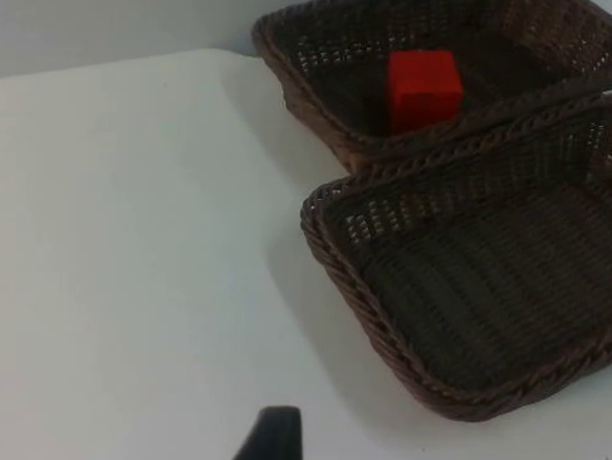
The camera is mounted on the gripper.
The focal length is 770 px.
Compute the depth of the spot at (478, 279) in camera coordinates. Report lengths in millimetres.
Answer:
Approximately 533 millimetres.
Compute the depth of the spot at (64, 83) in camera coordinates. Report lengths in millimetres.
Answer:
Approximately 687 millimetres.
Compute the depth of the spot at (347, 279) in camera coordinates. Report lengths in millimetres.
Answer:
Approximately 466 millimetres.
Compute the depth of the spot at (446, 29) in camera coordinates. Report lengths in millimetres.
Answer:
Approximately 719 millimetres.
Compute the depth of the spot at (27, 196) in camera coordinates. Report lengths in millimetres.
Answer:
Approximately 593 millimetres.
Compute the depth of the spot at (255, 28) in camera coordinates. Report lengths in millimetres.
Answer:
Approximately 630 millimetres.
